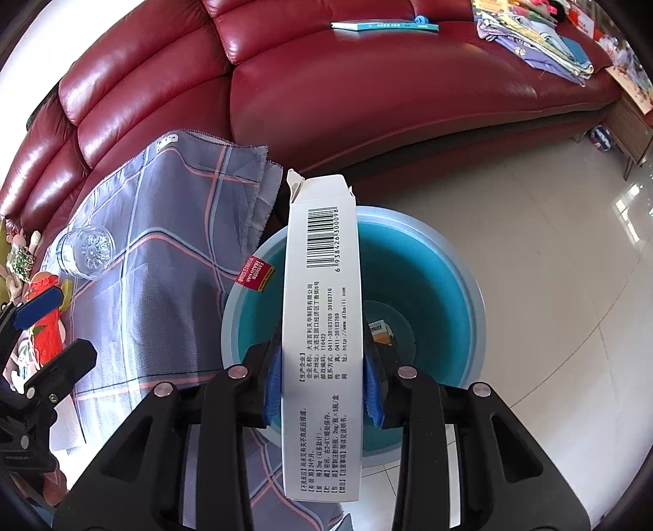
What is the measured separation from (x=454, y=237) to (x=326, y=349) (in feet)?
2.186

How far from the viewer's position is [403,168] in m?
0.494

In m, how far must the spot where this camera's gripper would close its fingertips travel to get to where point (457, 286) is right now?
0.135

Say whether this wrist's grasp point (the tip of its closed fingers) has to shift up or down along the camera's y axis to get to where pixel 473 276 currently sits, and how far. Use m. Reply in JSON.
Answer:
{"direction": "up", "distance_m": 0.025}

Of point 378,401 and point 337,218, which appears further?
point 337,218

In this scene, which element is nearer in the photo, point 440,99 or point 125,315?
point 125,315

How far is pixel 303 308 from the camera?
0.101 meters

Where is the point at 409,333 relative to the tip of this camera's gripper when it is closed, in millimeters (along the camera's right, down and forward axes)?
(150, 86, 278)

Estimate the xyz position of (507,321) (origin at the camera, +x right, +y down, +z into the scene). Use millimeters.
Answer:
(487, 152, 515)

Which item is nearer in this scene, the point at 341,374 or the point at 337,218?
the point at 341,374

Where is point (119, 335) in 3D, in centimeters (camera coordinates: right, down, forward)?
(-20.4, 7.3, 18.3)

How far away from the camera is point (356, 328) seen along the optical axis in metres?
0.094

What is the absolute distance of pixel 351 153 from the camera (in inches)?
15.73

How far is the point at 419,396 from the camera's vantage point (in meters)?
0.065

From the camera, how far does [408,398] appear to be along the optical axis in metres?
0.068

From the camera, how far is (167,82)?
1.836ft

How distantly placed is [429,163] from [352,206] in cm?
49.5

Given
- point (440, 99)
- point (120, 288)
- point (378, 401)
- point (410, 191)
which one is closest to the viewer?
point (378, 401)

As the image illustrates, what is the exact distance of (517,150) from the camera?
1.748 ft

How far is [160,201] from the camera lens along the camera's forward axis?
24.9 centimetres

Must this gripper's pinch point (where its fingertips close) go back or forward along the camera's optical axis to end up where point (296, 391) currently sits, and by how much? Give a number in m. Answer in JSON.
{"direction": "back", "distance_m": 0.040}

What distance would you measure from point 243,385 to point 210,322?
0.721 ft

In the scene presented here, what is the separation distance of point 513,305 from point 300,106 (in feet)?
2.258

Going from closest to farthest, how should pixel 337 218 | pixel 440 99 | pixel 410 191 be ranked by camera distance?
1. pixel 337 218
2. pixel 440 99
3. pixel 410 191

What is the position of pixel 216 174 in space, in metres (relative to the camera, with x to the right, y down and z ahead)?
(-0.171, -0.144, 0.363)

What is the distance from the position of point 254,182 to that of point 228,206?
0.058 m

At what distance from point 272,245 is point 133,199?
22.7cm
